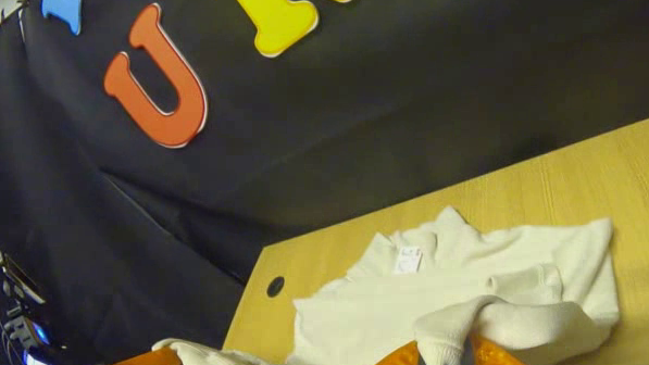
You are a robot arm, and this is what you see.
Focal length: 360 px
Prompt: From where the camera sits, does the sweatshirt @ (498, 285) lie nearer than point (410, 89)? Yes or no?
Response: Yes

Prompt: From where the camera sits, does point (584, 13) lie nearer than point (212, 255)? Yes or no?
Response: Yes

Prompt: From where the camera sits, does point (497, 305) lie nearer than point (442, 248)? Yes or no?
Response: Yes

